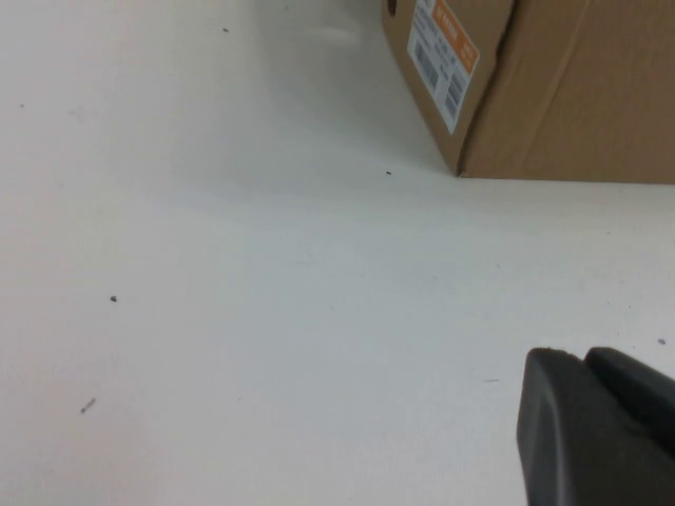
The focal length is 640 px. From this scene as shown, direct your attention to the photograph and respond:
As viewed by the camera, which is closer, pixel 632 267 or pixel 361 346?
pixel 361 346

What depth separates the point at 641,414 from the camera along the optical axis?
86 mm

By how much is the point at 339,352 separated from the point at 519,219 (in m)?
0.146

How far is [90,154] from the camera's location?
0.328 m

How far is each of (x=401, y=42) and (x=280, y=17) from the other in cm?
10.0

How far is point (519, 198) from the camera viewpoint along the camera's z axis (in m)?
0.364

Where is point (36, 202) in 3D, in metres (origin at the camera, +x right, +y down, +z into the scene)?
(-0.136, -0.030, 0.295)

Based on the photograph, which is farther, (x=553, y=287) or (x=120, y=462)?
(x=553, y=287)

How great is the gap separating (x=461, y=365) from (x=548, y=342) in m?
0.047

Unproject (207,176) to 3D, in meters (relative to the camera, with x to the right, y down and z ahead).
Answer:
(-0.065, -0.047, 0.331)

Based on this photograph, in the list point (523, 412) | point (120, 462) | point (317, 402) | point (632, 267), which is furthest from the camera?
point (632, 267)

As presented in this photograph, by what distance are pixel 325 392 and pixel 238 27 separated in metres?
0.316

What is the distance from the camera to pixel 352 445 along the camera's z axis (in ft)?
0.757

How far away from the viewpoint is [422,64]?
0.409 metres

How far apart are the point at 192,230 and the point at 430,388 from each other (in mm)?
131

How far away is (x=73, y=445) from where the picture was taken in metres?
0.214

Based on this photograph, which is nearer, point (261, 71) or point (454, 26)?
point (454, 26)

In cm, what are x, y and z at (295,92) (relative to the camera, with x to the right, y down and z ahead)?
(-2.4, -11.2, 41.0)

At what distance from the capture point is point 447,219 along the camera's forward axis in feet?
1.111

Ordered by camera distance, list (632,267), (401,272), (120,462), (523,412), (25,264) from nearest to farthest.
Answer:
1. (523,412)
2. (120,462)
3. (25,264)
4. (401,272)
5. (632,267)

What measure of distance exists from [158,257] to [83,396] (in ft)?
0.248

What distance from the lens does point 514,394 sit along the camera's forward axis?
0.853 ft

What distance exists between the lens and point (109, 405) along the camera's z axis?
22.7 centimetres
